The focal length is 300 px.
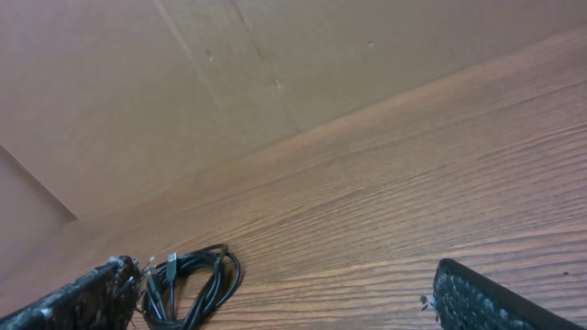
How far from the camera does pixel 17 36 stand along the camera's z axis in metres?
0.65

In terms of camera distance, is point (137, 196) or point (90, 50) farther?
point (137, 196)

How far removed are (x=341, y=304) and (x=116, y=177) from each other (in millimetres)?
779

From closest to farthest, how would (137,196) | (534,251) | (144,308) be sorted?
(534,251), (144,308), (137,196)

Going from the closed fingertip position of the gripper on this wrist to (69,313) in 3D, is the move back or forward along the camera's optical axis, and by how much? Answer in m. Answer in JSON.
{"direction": "back", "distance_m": 0.031}

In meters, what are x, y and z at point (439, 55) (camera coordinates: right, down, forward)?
(0.265, -0.193, 0.527)

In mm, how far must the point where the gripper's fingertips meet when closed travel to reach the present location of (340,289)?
217

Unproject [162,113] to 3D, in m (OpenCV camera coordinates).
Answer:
(-0.297, -0.117, 0.689)

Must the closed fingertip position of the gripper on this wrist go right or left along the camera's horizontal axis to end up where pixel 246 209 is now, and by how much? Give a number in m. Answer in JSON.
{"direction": "left", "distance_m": 0.074}

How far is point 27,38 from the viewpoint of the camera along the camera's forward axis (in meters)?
0.65

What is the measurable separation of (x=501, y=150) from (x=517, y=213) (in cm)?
9.8

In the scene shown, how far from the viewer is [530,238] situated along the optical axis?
0.791 feet

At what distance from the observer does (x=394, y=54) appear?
53.9cm

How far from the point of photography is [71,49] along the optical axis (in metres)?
0.64

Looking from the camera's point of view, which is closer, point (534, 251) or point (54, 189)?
point (534, 251)

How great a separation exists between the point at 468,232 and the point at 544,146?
5.41 inches

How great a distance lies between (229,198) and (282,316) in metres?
0.30

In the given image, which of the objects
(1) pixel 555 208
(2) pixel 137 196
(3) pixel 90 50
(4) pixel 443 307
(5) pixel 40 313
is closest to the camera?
(5) pixel 40 313

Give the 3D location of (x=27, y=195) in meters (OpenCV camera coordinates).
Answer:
(-0.824, 0.101, 0.924)

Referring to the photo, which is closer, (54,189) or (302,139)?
(302,139)

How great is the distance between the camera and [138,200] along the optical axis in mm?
812

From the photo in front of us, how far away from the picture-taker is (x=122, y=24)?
0.59 m

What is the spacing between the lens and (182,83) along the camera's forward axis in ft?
2.10

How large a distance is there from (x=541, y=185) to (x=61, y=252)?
98.0 centimetres

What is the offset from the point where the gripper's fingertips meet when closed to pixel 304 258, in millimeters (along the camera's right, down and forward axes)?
(16, 75, 250)

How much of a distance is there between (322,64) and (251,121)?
7.81 inches

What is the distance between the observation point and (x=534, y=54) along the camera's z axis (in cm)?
46.3
